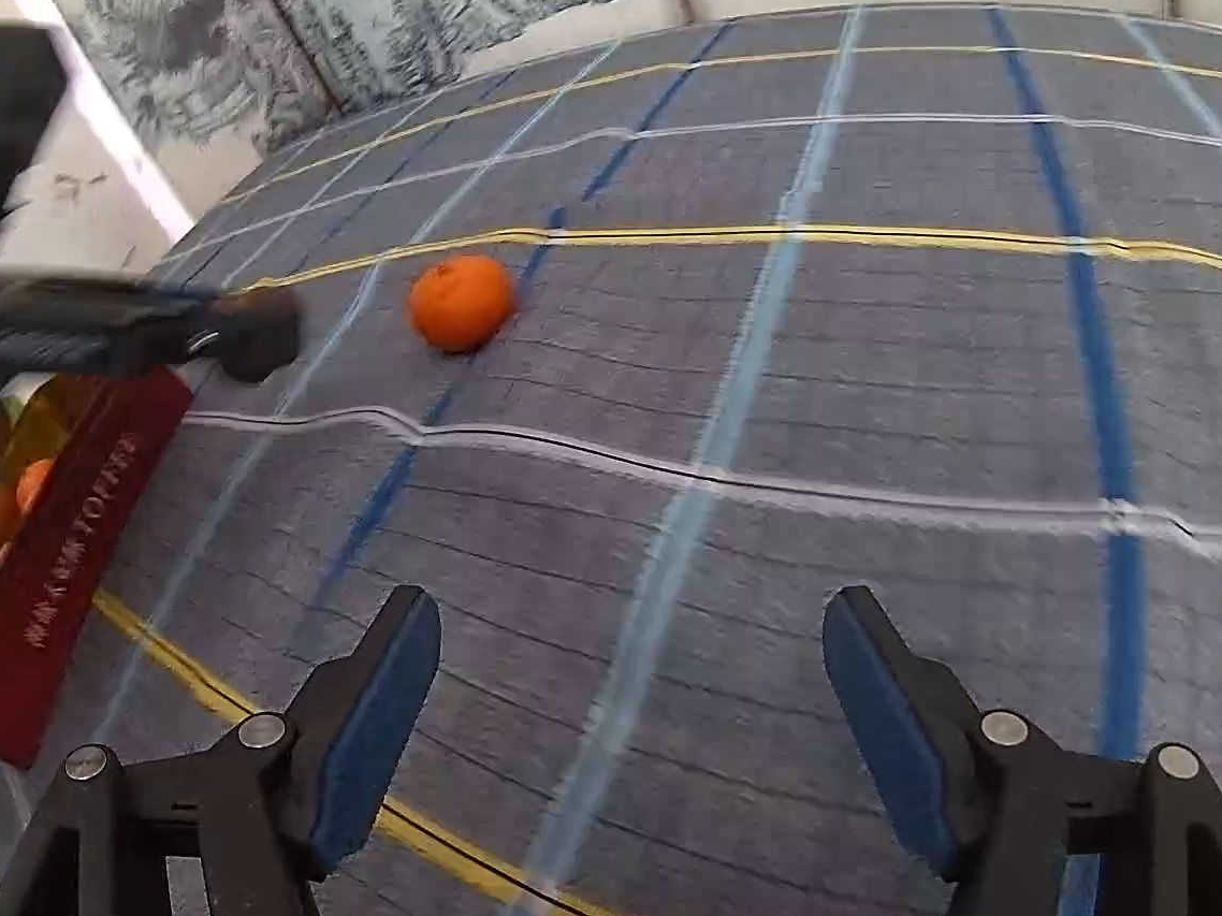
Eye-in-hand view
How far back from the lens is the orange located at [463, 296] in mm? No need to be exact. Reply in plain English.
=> Along the camera's viewing axis, the orange located at [463, 296] is 229 millimetres out.
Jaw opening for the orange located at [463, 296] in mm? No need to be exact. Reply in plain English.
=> The physical width of the orange located at [463, 296] comes out to 40 millimetres.
